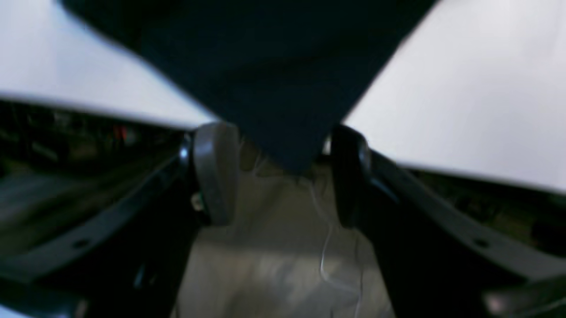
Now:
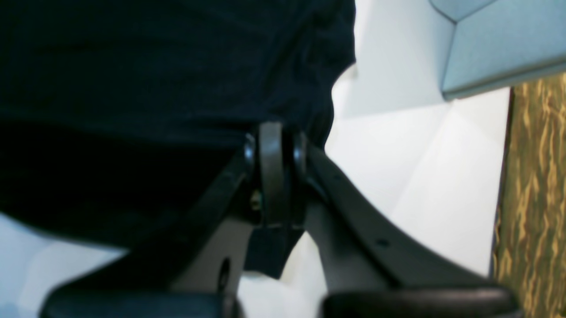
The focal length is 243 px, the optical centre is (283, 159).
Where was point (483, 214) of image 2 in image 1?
out of view
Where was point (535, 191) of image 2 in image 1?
out of view
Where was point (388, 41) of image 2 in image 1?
out of view
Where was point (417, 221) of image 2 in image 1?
out of view
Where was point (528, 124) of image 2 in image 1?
out of view
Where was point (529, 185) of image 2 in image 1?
out of view
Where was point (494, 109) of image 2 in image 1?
out of view
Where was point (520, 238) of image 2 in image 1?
out of view
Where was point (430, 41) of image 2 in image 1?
out of view
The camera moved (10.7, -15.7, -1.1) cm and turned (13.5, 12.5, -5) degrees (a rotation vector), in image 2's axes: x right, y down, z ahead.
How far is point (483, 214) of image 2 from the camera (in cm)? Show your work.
In image 1: out of view, so can't triangulate
Depth ≈ 33.1 cm
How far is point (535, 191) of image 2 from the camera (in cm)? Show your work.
In image 1: out of view, so can't triangulate
Depth ≈ 37.8 cm
